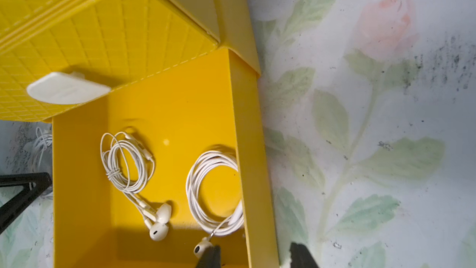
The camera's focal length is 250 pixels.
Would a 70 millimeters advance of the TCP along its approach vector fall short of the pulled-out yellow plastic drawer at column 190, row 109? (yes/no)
Yes.
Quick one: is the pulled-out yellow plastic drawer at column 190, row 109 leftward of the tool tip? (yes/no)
Yes.
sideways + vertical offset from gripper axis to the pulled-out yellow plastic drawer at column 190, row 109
59 millimeters left, 24 millimeters down.
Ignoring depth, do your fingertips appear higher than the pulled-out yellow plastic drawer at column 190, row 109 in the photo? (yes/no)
No.
